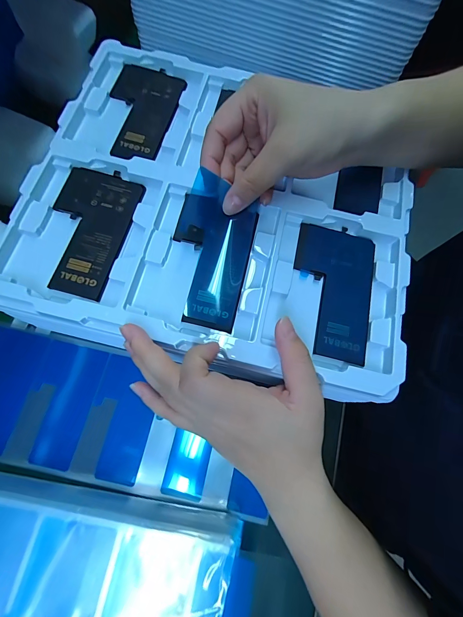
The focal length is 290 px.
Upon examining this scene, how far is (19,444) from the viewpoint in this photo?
0.845 feet

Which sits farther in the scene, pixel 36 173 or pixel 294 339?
pixel 36 173

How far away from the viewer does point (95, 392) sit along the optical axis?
275 mm

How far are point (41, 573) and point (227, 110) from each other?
0.35 meters

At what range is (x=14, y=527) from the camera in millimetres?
211

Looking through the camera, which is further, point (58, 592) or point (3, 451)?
point (3, 451)

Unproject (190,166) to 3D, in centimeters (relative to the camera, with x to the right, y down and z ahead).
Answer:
(-3.5, -12.3, 25.5)

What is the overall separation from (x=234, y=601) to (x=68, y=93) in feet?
1.76

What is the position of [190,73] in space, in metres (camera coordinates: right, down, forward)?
(-0.040, -0.233, 0.290)

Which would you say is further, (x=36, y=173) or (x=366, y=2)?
(x=366, y=2)

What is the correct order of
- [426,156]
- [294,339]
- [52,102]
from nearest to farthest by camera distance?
[294,339]
[426,156]
[52,102]

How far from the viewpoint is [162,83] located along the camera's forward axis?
0.955 feet

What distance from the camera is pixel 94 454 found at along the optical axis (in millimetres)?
260

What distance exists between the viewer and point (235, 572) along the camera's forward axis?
21.2cm

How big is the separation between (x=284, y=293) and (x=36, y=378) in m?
0.24

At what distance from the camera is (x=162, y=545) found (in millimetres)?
212

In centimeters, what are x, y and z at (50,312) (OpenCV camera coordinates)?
(-12.9, 0.3, 20.8)

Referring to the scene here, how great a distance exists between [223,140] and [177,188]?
59 mm

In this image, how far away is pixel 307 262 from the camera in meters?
0.25

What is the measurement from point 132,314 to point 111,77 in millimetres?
252

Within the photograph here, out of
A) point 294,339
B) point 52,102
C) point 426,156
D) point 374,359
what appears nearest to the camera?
point 294,339

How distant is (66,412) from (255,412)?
0.618 feet

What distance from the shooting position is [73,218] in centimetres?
24.1
